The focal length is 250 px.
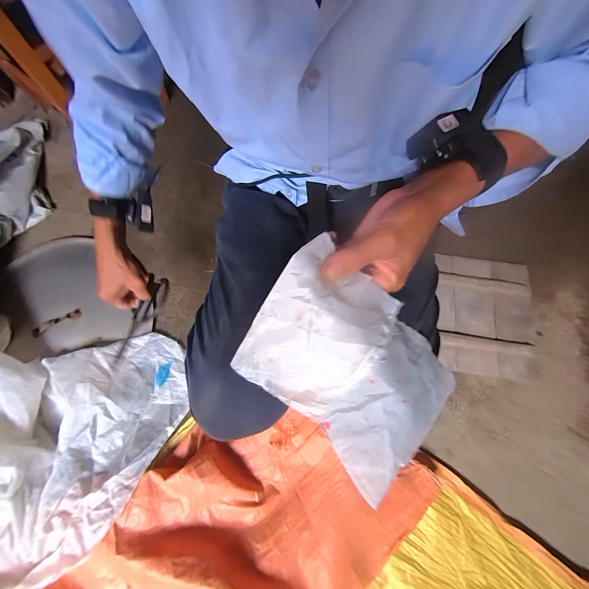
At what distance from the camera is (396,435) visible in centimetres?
20.1

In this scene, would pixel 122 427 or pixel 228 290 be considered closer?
pixel 228 290

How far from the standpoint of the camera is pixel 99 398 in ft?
1.783

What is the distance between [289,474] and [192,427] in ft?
0.818

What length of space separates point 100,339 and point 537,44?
0.878 meters

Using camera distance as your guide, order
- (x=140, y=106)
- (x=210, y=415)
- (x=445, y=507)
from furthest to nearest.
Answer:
(x=445, y=507) → (x=140, y=106) → (x=210, y=415)

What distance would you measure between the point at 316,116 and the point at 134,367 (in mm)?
666

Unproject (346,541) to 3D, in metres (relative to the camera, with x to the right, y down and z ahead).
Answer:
(0.101, 0.486, 0.486)

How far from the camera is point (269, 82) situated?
200 mm

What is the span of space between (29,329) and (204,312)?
0.699 meters

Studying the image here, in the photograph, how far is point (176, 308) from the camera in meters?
0.690

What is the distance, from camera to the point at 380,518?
51.3 centimetres

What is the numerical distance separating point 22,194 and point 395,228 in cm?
102.5

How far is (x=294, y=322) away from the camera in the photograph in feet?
0.653

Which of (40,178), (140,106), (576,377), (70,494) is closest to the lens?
(140,106)

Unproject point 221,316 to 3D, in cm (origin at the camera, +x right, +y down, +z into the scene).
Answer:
(-7.6, 2.3, 26.0)

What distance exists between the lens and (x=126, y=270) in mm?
431

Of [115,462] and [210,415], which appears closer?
[210,415]

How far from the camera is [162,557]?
1.496 ft

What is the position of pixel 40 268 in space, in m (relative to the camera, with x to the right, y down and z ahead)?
(-0.705, -0.072, 0.686)

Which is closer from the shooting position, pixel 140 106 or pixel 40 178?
pixel 140 106

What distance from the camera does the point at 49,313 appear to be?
0.624 m

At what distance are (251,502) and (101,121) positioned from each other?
735 mm
